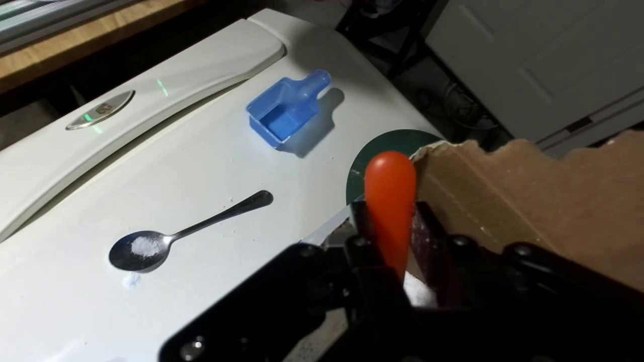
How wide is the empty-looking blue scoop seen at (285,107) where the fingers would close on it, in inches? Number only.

2.4

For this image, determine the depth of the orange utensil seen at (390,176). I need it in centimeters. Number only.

15.3

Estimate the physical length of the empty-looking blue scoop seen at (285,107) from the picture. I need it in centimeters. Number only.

12.0

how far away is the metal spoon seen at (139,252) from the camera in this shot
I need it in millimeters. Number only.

378

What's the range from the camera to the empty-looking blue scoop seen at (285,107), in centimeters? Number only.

49.0

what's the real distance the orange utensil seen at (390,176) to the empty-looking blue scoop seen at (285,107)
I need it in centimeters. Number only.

36.0

